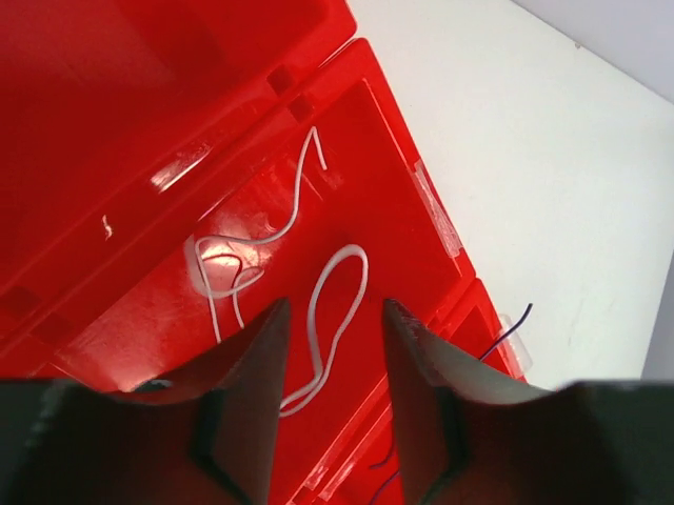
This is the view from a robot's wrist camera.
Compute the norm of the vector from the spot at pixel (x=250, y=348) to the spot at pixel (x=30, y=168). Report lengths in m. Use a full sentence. As the crow flies, the spot at pixel (x=250, y=348) to the spot at pixel (x=30, y=168) is 0.120 m.
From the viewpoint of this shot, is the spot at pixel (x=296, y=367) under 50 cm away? yes
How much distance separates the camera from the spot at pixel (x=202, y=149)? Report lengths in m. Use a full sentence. The spot at pixel (x=202, y=149) is at a depth of 0.111 m.
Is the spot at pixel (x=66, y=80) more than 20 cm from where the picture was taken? no
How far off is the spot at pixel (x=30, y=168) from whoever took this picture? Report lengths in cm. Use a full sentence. Looking through the camera, the spot at pixel (x=30, y=168) is about 15.0 cm away.
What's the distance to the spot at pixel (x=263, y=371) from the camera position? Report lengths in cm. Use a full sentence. The spot at pixel (x=263, y=371) is at a depth of 11.1 cm.
